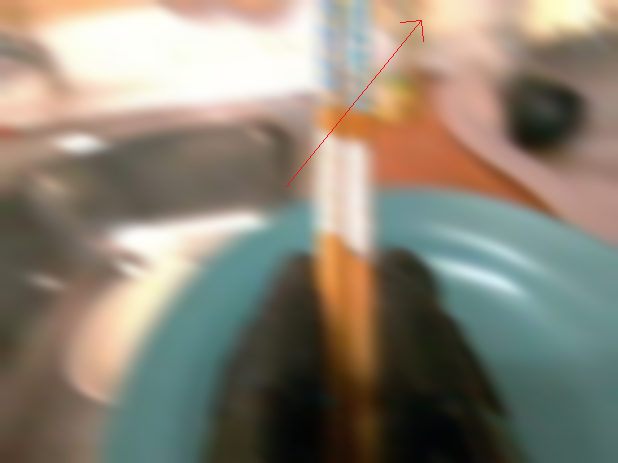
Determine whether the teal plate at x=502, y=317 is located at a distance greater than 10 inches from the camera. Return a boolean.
False
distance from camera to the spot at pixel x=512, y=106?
Roughly 10.3 inches.
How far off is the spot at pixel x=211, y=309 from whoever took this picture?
Roughly 7.2 inches.
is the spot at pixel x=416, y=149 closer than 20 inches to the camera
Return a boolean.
True
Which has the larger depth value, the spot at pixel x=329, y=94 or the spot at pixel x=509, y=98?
The spot at pixel x=509, y=98.
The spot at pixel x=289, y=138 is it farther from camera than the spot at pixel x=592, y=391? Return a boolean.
True
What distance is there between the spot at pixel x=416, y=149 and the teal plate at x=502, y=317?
Roughly 7.5 inches.
